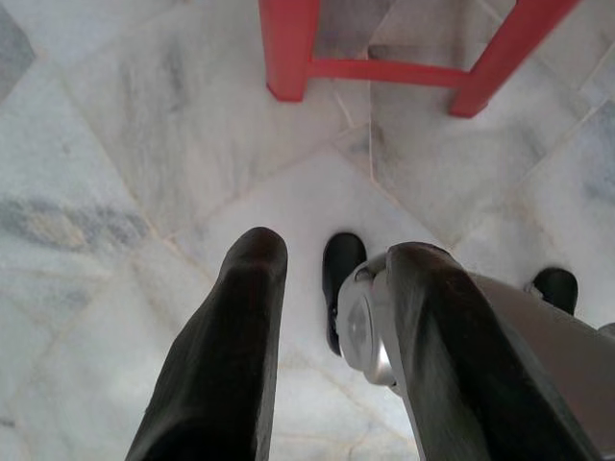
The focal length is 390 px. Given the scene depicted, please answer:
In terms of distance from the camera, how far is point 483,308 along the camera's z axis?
0.220ft

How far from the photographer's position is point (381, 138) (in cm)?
62.7

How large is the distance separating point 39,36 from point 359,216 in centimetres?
60.6

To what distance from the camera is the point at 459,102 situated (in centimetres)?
56.6

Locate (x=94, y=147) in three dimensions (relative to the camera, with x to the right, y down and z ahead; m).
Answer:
(-0.360, -0.136, 0.640)

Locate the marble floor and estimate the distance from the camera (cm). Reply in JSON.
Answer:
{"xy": [115, 143], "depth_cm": 63.9}

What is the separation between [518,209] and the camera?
0.630 metres

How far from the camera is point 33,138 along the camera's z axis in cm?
64.5

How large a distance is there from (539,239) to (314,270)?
37.0cm

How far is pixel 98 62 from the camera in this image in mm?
634

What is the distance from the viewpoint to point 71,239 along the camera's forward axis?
64.9 centimetres

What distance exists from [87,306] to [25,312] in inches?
4.42

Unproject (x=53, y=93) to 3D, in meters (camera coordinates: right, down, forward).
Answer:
(-0.429, -0.226, 0.639)

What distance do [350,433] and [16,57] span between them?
838mm

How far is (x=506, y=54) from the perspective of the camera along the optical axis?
1.392ft
